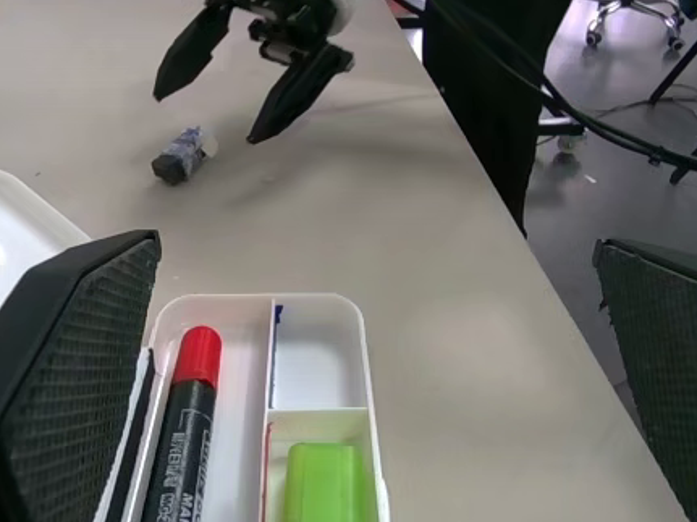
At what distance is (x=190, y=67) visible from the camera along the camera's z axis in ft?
1.216

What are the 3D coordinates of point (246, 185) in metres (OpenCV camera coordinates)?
(-0.060, -0.045, 0.374)

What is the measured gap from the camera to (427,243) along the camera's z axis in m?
0.341

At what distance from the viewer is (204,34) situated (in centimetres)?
37.0

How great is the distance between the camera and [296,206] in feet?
1.184

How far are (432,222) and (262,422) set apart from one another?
15.7 cm

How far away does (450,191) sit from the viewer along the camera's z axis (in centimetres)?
38.0

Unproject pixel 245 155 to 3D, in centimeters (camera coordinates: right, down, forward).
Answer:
(-6.6, -6.7, 40.0)

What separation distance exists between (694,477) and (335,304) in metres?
0.208

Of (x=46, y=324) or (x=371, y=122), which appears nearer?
(x=46, y=324)

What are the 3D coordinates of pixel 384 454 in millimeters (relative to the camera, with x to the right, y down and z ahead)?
(13, 72, 244)

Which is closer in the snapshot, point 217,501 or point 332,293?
point 217,501

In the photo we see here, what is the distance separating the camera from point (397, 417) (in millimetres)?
257

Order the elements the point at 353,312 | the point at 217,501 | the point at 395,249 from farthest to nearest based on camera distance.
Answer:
1. the point at 395,249
2. the point at 353,312
3. the point at 217,501

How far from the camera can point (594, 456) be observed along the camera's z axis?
24.6 cm

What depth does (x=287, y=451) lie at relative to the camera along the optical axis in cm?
23.4

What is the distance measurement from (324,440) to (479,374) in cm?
7.6

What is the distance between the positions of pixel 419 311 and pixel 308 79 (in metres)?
0.156

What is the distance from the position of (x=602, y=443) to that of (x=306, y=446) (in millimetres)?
115

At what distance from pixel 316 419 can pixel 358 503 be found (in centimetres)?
3.4

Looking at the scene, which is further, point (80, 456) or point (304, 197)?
point (304, 197)

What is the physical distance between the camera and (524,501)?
232 mm

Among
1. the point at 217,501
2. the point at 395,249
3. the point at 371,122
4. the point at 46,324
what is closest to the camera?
the point at 46,324
